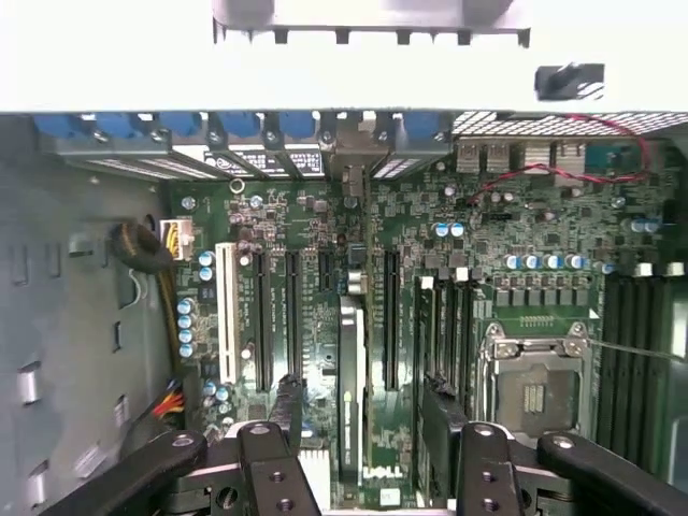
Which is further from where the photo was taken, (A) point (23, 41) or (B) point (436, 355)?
(B) point (436, 355)

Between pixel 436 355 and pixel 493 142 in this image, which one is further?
pixel 436 355

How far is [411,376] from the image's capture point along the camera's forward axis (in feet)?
0.90

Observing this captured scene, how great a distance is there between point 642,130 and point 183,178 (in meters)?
0.25

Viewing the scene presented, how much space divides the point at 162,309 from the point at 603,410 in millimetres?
294

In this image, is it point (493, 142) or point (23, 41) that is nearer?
point (23, 41)

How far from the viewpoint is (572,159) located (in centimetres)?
23.5

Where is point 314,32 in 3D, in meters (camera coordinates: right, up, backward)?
(-0.018, 0.148, -0.270)

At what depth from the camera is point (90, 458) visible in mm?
186

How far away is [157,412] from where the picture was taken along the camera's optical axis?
0.23 m

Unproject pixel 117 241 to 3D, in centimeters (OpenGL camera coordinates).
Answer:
(-10.7, 1.0, -20.0)

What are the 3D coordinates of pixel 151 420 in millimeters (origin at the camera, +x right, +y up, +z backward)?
(-101, -83, -221)

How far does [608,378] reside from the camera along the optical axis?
0.909ft

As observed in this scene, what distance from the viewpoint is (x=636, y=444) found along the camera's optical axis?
28.1 cm

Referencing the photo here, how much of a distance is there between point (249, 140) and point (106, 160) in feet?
0.20

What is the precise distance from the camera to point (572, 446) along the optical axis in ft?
0.31

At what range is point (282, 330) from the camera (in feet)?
0.89

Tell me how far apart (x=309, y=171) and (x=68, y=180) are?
11.0cm

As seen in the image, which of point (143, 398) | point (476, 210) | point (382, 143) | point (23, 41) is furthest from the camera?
point (476, 210)

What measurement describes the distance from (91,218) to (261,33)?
0.531 ft

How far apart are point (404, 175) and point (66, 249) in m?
0.17

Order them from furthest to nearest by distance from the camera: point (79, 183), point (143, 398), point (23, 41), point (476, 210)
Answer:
point (476, 210), point (143, 398), point (79, 183), point (23, 41)

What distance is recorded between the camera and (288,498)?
75mm
